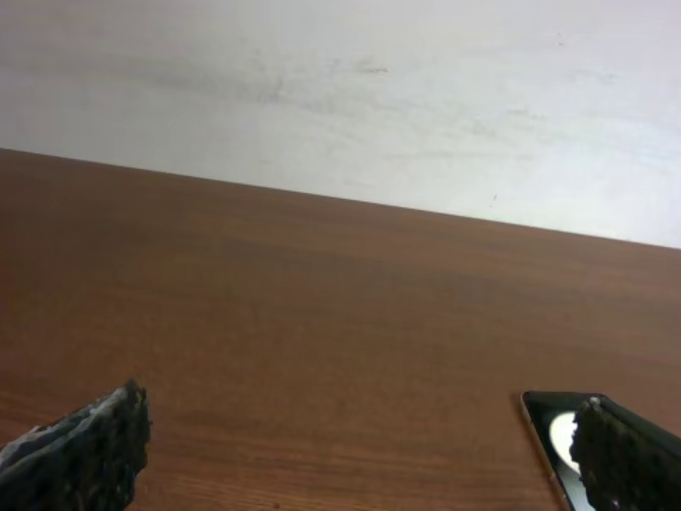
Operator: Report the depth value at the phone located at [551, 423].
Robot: 30.9 centimeters.
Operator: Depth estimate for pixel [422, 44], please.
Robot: 52.8 centimeters.
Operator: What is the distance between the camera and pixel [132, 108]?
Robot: 62.1 centimeters.
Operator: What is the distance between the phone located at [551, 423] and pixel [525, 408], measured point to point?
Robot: 2.0 centimeters.
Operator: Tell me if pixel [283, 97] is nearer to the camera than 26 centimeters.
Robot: No.
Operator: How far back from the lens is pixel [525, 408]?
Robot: 32.5 centimeters.
